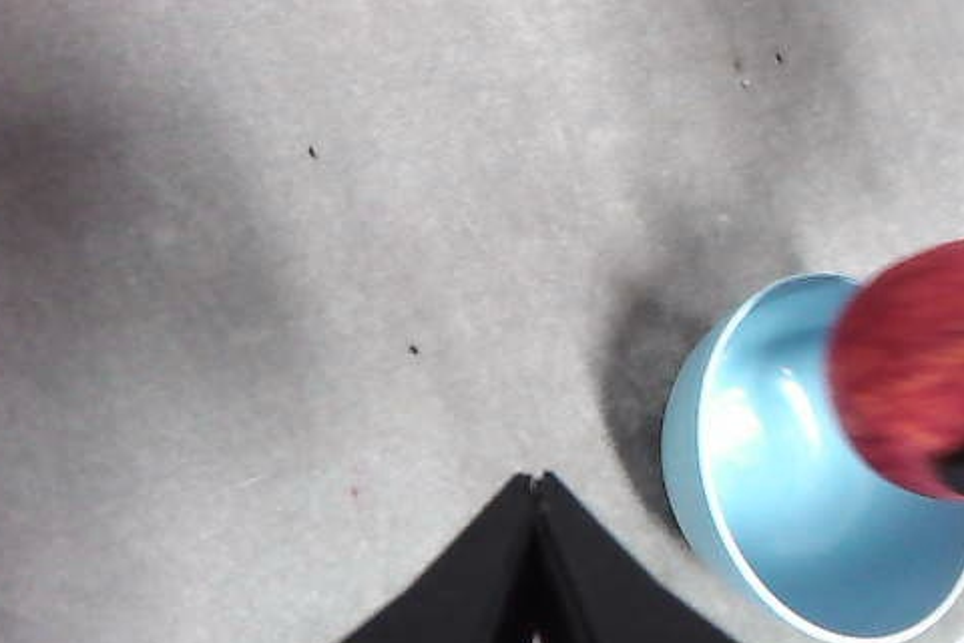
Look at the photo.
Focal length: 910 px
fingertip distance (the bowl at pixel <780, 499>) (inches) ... 10
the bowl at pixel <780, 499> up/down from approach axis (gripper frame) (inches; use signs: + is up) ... -4
